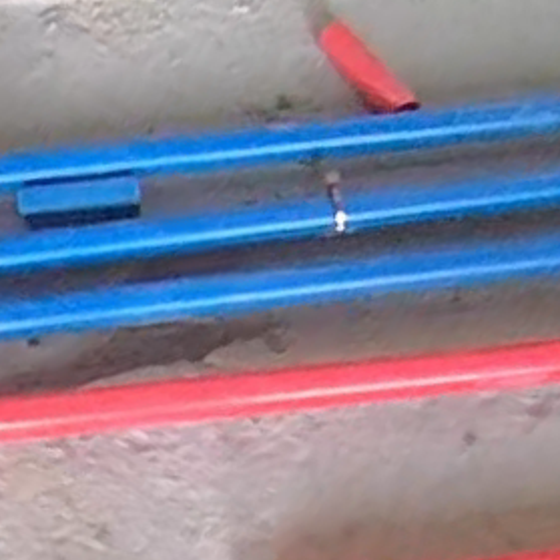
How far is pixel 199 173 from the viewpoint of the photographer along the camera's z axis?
0.60 meters

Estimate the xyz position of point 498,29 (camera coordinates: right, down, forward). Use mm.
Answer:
(142, -161, 741)

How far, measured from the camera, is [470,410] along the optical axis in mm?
506

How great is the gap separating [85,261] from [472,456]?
213 millimetres

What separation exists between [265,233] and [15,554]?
0.20 meters

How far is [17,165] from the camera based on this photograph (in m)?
0.59

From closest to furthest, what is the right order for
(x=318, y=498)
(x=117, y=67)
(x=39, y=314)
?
(x=318, y=498) → (x=39, y=314) → (x=117, y=67)

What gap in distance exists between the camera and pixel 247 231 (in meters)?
0.57

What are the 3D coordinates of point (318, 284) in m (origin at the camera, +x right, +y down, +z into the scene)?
(0.018, 0.002, 0.545)

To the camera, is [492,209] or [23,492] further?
[492,209]

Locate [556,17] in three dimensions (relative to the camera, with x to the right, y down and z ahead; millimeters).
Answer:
(177, -167, 731)

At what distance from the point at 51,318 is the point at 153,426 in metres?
0.08

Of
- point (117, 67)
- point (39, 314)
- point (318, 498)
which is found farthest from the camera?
point (117, 67)

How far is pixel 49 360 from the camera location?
55.9cm

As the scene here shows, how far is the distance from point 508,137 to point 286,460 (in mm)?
226

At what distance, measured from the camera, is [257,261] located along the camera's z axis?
553 mm

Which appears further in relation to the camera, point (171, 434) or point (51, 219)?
point (51, 219)

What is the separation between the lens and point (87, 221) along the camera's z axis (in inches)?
22.61

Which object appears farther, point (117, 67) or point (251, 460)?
point (117, 67)

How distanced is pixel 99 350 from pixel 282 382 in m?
0.11

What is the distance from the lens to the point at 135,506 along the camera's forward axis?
485mm

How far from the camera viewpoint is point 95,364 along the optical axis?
0.56m

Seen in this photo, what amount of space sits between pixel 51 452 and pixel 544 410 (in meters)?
0.23
